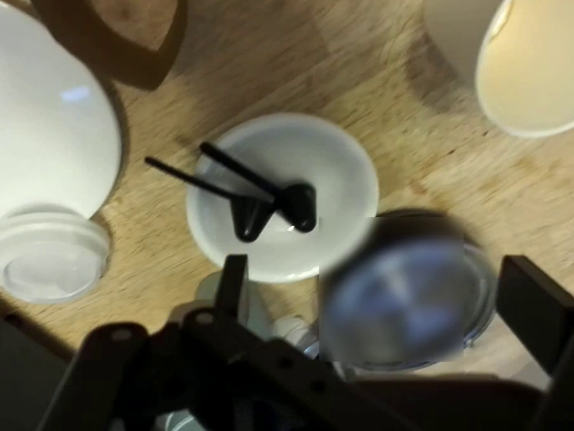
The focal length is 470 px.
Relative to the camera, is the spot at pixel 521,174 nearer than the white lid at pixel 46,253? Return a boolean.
False

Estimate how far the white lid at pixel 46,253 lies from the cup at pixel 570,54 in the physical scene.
Roughly 35.6 centimeters

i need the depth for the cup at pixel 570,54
Roughly 25.8 centimeters

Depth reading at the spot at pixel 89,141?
Roughly 31.2 centimeters

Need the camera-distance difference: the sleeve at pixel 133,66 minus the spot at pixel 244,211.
Roughly -7.0 centimeters

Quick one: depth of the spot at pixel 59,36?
Roughly 23.9 centimeters

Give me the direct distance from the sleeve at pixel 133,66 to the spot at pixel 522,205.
Roughly 34.7 centimeters

